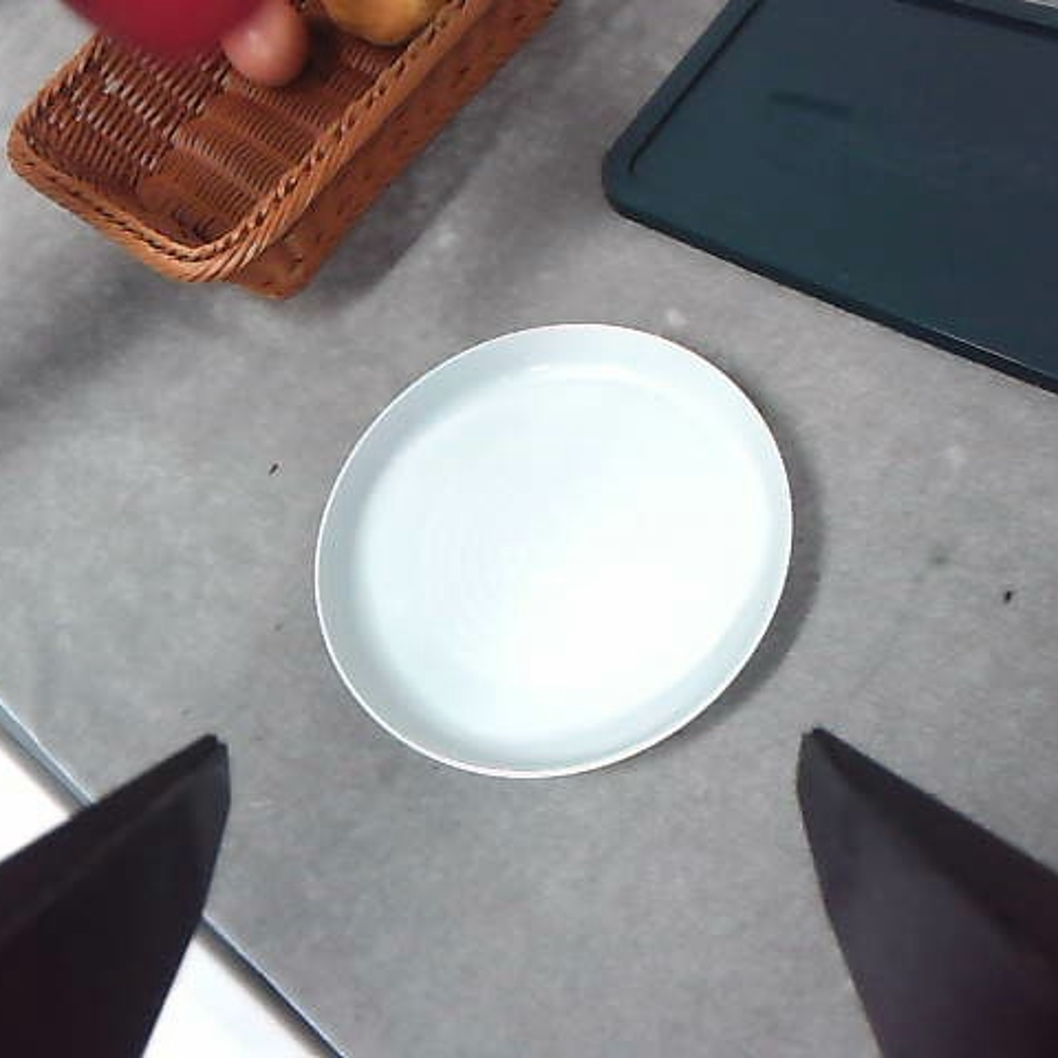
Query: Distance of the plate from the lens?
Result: That's 15.2 in.
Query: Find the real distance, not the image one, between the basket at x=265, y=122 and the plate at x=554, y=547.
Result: Estimated: 12.1 in.
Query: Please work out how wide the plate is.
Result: The plate: about 7.3 in.
